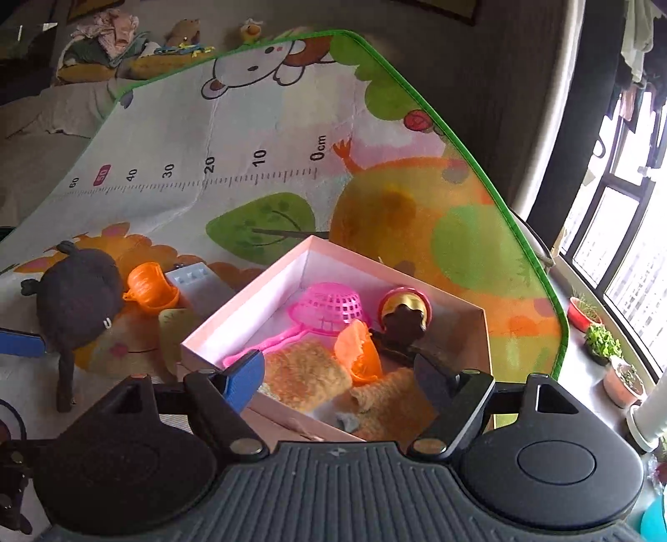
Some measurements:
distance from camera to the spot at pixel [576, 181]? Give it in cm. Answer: 72.0 centimeters.
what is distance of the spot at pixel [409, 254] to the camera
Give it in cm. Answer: 35.8 centimeters.
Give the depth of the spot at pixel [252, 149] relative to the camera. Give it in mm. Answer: 462 millimeters.
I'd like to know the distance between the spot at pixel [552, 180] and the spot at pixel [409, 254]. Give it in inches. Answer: 29.0 inches.
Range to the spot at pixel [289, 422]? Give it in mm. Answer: 145 millimeters.
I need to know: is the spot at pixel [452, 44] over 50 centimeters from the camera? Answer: Yes.
